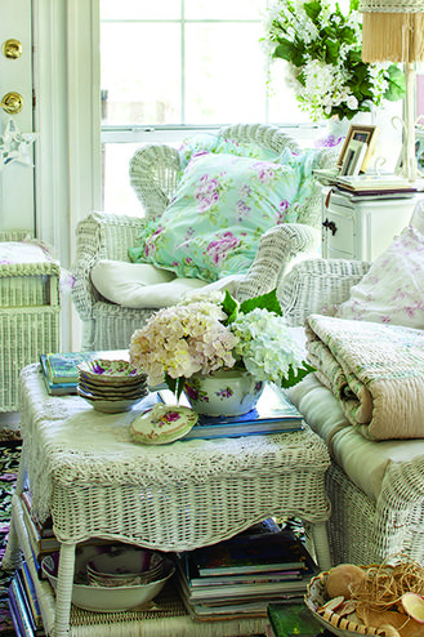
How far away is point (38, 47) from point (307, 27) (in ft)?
3.49

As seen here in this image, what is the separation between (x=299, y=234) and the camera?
3534 millimetres

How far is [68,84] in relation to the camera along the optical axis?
4.55m

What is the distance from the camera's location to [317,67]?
14.1 feet

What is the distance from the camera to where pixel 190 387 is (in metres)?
2.54

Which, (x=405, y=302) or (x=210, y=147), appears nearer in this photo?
(x=405, y=302)

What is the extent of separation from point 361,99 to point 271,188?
0.61 meters

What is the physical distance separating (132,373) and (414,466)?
707 mm

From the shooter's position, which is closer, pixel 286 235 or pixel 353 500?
pixel 353 500

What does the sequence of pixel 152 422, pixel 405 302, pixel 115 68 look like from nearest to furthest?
pixel 152 422
pixel 405 302
pixel 115 68

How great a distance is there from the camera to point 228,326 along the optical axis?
2.51 metres

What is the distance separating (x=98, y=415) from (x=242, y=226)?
1.57 metres

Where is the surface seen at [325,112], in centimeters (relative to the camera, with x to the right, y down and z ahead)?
(44, -80, 441)

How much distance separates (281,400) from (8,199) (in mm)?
2247

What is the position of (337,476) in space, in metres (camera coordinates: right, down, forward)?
(0.29, 0.36, 2.65)

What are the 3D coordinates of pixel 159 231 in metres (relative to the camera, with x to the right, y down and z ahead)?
(-0.20, -0.32, 4.24)

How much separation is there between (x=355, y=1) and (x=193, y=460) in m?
2.55

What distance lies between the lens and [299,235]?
3.53 metres

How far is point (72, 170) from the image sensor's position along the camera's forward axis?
15.1 feet

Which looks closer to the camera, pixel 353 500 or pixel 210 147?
pixel 353 500

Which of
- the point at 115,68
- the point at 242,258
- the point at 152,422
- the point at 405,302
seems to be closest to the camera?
the point at 152,422

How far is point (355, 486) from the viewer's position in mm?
2549

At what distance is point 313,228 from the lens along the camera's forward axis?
408 centimetres
